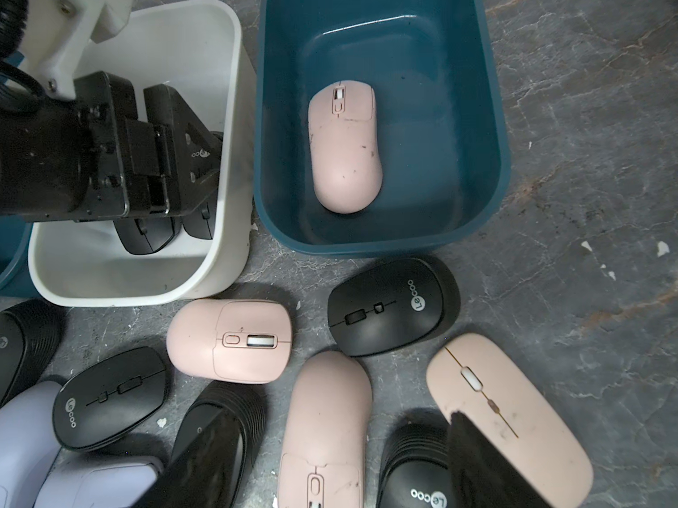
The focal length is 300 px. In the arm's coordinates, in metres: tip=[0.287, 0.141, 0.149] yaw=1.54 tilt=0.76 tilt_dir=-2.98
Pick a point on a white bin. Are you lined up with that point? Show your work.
White bin: at (177, 45)
Going straight down, the gripper lands at: (379, 379)
Offset right in the picture ≈ -0.184 m
Offset up in the picture ≈ 0.281 m
Picture right, in the arm's axes = (cos(yaw), sin(yaw)) = (cos(1.54), sin(1.54)) = (0.031, 1.000)
Picture up, in the arm's axes = (-sin(yaw), cos(yaw)) = (-1.000, 0.031)
Move = offset right × picture right + offset up × picture up = -0.184 × (0.031, 1.000) + 0.281 × (-1.000, 0.031) = (-0.287, -0.175) m
New position = tip + move = (0.287, 0.141) + (-0.287, -0.175) = (0.000, -0.034) m
Length of the move = √((-0.287)² + (-0.175)²) = 0.336 m
Lined up (within 0.02 m)? 0.336 ≥ 0.02, so no
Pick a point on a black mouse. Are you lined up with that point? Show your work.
Black mouse: at (395, 304)
Going straight down, the gripper lands at: (379, 379)
Offset right in the picture ≈ 0.014 m
Offset up in the picture ≈ 0.048 m
Picture right, in the arm's axes = (cos(yaw), sin(yaw)) = (cos(1.54), sin(1.54)) = (0.031, 1.000)
Picture up, in the arm's axes = (-sin(yaw), cos(yaw)) = (-1.000, 0.031)
Move = offset right × picture right + offset up × picture up = 0.014 × (0.031, 1.000) + 0.048 × (-1.000, 0.031) = (-0.048, 0.015) m
New position = tip + move = (0.287, 0.141) + (-0.048, 0.015) = (0.239, 0.156) m
Length of the move = √((-0.048)² + 0.015²) = 0.050 m
Lined up (within 0.02 m)? 0.050 ≥ 0.02, so no
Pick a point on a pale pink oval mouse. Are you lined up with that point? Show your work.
Pale pink oval mouse: at (228, 338)
Going straight down, the gripper lands at: (379, 379)
Offset right in the picture ≈ -0.107 m
Offset up in the picture ≈ 0.027 m
Picture right, in the arm's axes = (cos(yaw), sin(yaw)) = (cos(1.54), sin(1.54)) = (0.031, 1.000)
Picture up, in the arm's axes = (-sin(yaw), cos(yaw)) = (-1.000, 0.031)
Move = offset right × picture right + offset up × picture up = -0.107 × (0.031, 1.000) + 0.027 × (-1.000, 0.031) = (-0.030, -0.106) m
New position = tip + move = (0.287, 0.141) + (-0.030, -0.106) = (0.257, 0.035) m
Length of the move = √((-0.030)² + (-0.106)²) = 0.110 m
Lined up (within 0.02 m)? 0.110 ≥ 0.02, so no
